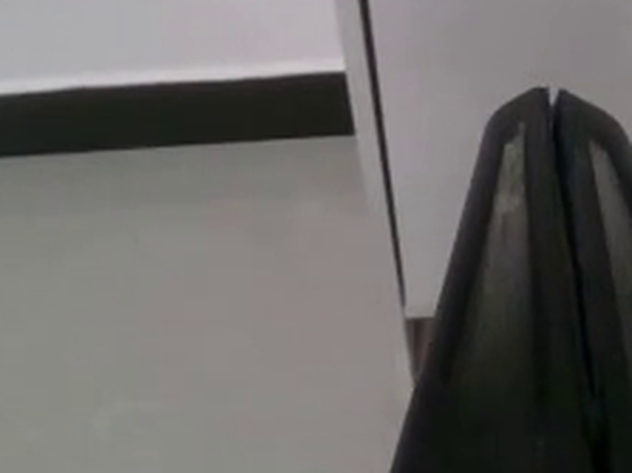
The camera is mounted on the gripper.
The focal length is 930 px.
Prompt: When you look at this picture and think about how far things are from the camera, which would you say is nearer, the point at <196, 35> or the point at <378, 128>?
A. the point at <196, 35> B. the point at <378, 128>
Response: B.

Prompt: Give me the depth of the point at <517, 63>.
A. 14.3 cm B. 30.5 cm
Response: B.

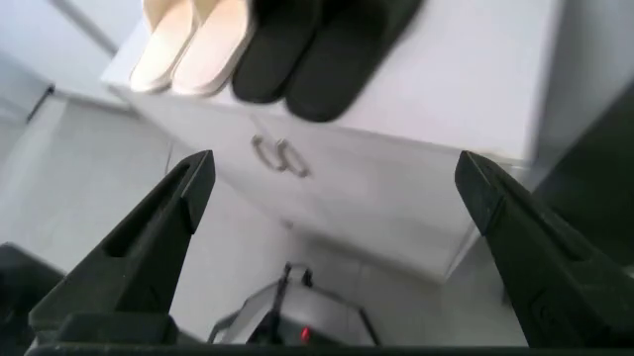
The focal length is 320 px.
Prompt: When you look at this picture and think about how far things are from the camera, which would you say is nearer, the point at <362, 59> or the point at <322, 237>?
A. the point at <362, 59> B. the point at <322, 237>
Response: A.

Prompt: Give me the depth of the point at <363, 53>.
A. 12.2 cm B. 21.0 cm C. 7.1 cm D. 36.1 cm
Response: D.

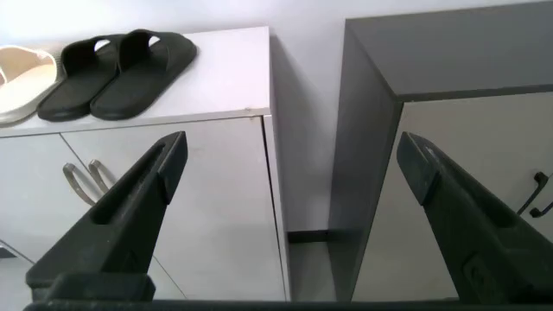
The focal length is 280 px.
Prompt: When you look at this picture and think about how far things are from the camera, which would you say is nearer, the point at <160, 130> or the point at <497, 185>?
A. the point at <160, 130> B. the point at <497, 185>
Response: A.

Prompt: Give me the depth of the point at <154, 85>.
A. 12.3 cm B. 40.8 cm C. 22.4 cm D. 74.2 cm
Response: B.

